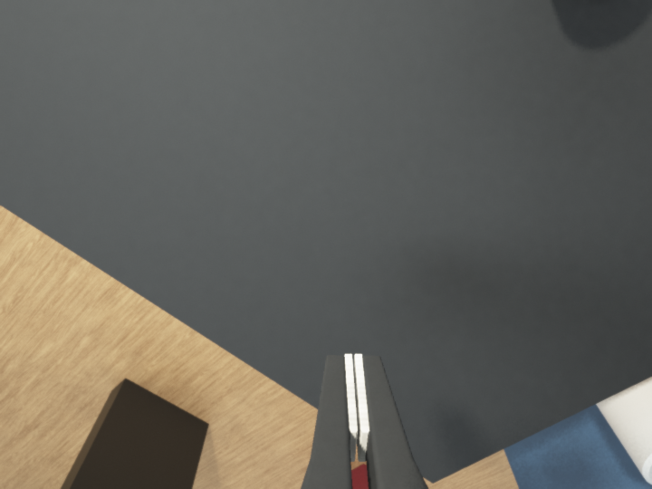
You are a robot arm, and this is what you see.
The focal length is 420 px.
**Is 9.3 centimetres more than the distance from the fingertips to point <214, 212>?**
No

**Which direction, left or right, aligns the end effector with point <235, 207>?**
Left

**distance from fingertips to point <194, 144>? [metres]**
0.140 metres

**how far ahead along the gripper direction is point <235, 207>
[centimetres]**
11.0 centimetres

